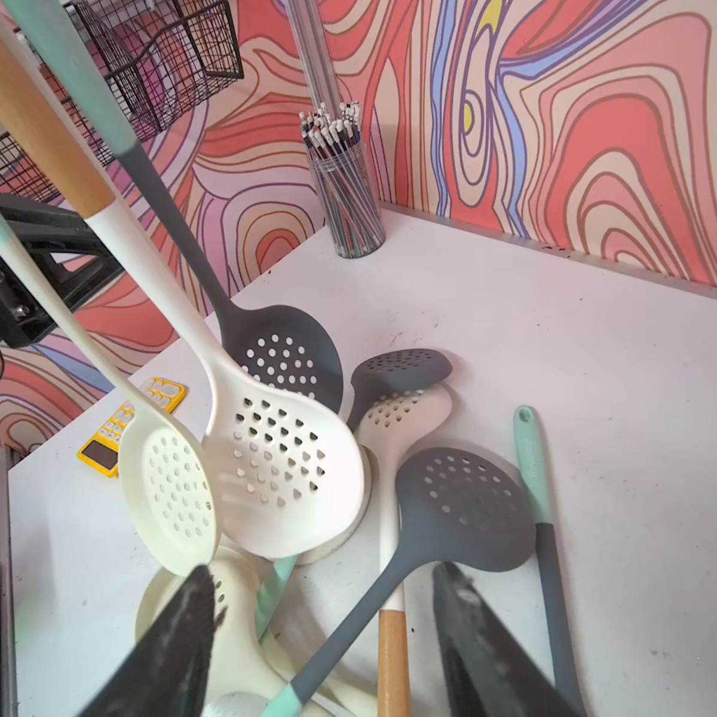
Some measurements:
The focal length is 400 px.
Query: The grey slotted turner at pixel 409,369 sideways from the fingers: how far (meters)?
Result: right: 0.082
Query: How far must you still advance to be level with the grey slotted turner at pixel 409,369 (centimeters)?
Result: 27.7
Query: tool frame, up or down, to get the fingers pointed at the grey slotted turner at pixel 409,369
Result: down
